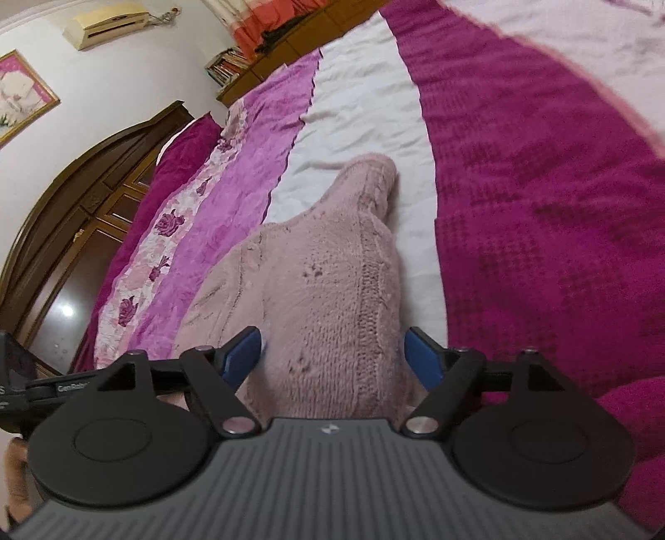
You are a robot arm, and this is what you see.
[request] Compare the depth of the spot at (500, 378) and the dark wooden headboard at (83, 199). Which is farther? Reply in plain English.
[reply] The dark wooden headboard at (83, 199) is the farther one.
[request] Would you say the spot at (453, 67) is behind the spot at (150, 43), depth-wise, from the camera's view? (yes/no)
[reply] no
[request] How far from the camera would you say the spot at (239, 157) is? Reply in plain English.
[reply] Close to 108.9 cm.
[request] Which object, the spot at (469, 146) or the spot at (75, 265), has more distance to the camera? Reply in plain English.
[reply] Probably the spot at (75, 265).
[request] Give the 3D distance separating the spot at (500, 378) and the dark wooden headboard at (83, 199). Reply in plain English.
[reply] About 190.4 cm.
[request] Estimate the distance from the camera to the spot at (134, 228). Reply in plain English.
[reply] 107.0 cm from the camera.
